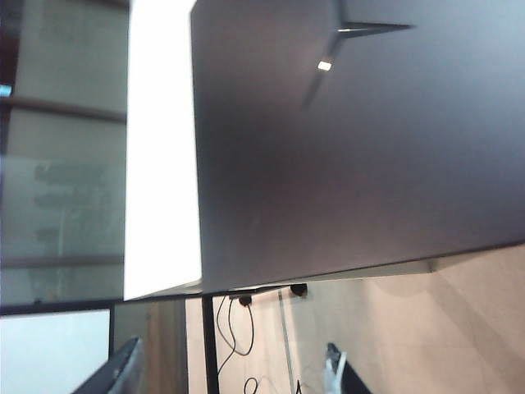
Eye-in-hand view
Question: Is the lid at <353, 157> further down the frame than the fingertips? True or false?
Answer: false

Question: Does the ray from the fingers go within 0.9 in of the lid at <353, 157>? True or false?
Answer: false

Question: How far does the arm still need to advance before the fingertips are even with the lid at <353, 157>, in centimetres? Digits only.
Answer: 7.3

